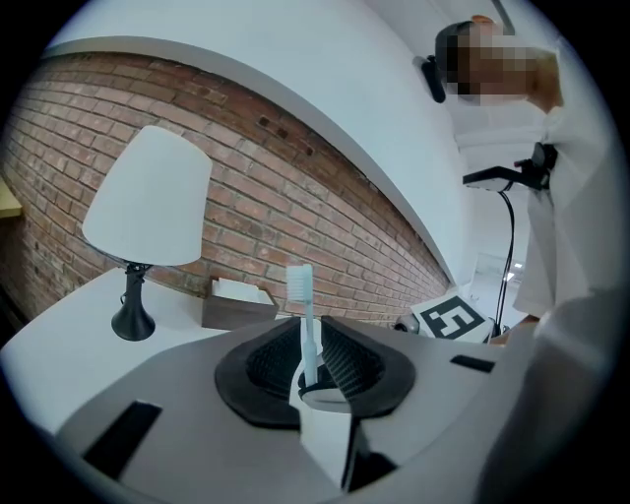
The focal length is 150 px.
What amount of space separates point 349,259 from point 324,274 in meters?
0.150

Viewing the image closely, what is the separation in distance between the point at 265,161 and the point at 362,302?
2.721 ft

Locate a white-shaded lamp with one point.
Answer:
[147, 197]

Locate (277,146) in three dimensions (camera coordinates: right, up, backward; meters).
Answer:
(-0.122, 0.347, -0.436)

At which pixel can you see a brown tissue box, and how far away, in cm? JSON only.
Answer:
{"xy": [237, 302], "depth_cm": 34.4}

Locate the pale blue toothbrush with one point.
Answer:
(301, 295)

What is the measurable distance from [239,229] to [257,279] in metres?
0.179

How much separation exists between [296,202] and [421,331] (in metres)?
0.495

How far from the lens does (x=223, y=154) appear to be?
0.366 metres

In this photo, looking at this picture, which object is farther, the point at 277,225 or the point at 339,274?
the point at 339,274

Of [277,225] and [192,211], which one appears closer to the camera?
[192,211]

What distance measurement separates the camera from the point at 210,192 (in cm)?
37.3

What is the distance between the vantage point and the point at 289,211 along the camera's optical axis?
0.507 meters

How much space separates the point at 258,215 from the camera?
1.501ft

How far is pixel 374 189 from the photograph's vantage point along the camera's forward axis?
68.3 centimetres

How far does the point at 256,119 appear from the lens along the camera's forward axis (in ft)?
1.247

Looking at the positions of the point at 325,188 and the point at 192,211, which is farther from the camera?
the point at 325,188

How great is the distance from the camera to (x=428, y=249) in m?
1.183

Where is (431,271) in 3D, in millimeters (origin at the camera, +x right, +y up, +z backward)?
(1283, -243, -1355)

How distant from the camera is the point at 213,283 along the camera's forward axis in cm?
37.7
